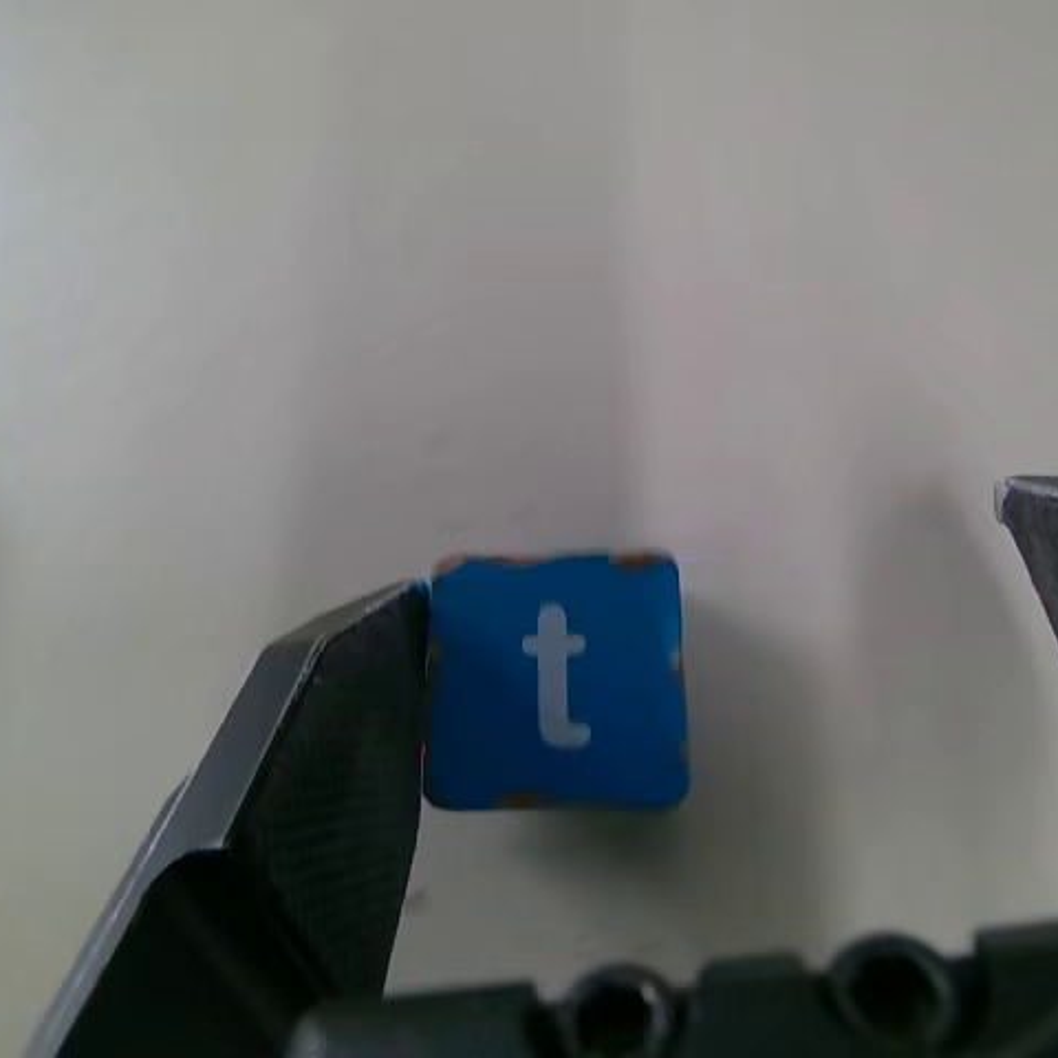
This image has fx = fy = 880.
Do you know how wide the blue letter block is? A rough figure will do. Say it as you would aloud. twenty-eight millimetres
